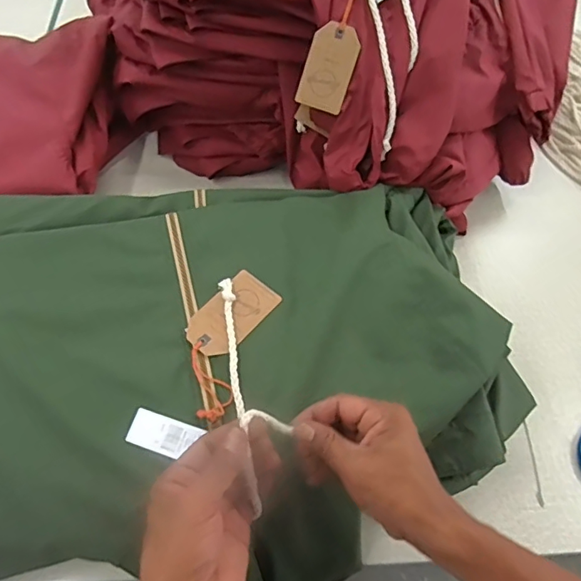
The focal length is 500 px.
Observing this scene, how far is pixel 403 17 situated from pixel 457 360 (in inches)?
16.20

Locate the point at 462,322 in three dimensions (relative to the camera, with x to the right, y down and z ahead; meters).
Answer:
(0.175, 0.033, 0.503)

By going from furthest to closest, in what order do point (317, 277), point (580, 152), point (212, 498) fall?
point (580, 152) → point (317, 277) → point (212, 498)

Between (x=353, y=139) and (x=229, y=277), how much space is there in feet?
0.797

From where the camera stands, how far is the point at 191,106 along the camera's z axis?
28.89 inches

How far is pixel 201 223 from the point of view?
1.889 ft

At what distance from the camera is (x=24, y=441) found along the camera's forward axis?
1.453 feet

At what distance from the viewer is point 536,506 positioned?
1.879ft

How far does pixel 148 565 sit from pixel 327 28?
1.923ft

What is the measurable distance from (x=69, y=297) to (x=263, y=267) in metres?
0.205

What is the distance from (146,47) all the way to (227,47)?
0.407 ft

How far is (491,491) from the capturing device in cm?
58.0

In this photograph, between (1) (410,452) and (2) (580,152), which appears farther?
(2) (580,152)

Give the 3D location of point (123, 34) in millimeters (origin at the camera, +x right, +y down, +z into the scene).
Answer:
(-234, -359, 695)

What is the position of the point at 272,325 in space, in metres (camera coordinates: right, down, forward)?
(-0.019, 0.037, 0.521)

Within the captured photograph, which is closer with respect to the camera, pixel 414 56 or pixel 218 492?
pixel 218 492

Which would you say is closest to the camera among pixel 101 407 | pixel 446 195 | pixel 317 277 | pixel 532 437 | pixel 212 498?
pixel 212 498

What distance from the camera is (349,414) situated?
387 millimetres

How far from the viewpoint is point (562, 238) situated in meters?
0.789

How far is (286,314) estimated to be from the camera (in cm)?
52.7

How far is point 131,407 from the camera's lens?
1.555 feet

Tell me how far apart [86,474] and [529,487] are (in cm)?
48.9

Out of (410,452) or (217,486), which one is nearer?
(217,486)
